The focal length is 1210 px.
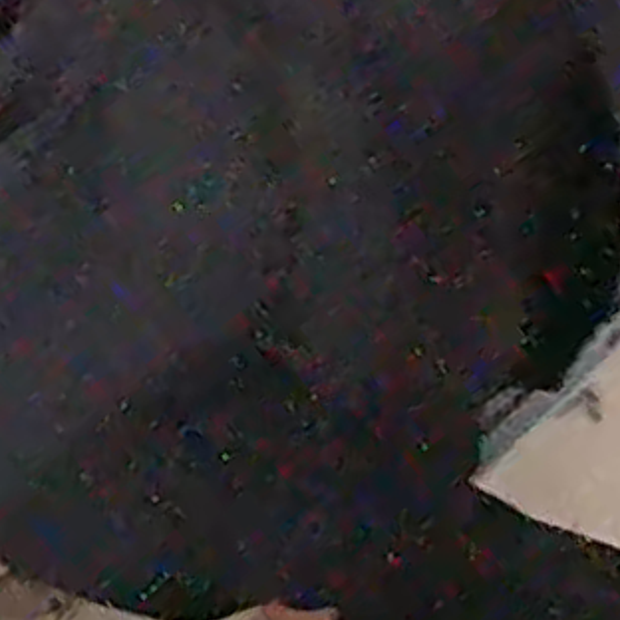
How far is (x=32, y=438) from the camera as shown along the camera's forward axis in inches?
18.45

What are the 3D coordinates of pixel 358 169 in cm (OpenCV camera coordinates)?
(2.0, -5.7, 49.2)

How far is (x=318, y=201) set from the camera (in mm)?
497

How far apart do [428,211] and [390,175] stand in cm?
2.2

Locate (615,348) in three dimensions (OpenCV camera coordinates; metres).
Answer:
(0.301, 0.038, 1.184)

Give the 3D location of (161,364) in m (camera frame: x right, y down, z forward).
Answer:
(-0.060, 0.022, 0.500)

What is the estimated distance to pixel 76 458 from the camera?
479 millimetres

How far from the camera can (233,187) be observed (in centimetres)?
49.2

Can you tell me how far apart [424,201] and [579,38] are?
9.2 centimetres

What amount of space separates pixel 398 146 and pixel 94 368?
0.150 meters

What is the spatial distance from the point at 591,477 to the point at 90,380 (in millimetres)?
765

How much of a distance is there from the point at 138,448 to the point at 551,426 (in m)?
0.737

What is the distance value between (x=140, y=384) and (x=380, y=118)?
0.475 feet

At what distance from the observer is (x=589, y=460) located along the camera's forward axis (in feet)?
3.790

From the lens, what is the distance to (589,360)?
1.178 meters

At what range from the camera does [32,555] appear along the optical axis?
0.470m

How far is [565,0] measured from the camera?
0.439 metres

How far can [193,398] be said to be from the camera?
0.506 metres
